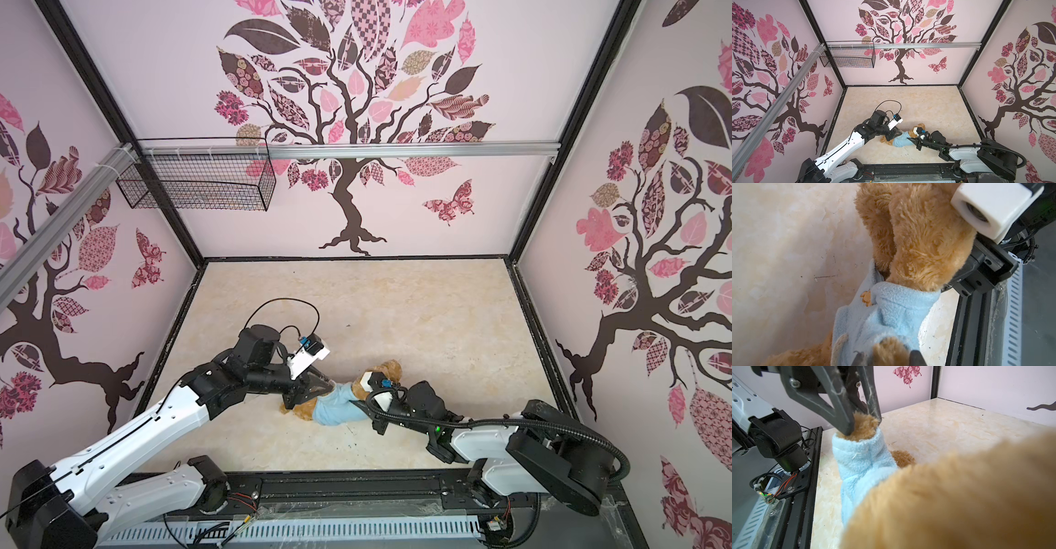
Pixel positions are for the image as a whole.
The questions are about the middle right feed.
How far up or down in the gripper frame must the TCP shift to be aligned with the small plush teddy bear at (927, 232) (mm)?
up by 50
Say whether the light-blue fleece shirt at (894, 313) is less than 20 mm from the pincer tips. Return a boolean.
false
what sideways move puts the gripper in line with the small plush teddy bear at (927, 232) (mm)?
right by 28
distance camera the small plush teddy bear at (927, 232)
[mm]
119
